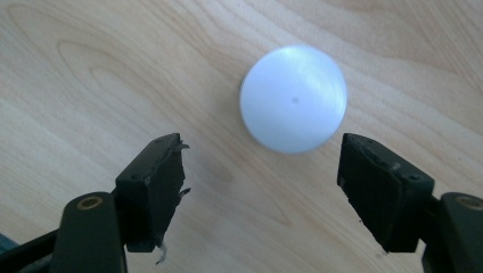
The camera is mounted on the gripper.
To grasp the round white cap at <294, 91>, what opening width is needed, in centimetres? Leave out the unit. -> 3.9
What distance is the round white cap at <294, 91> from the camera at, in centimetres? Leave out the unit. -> 9.0
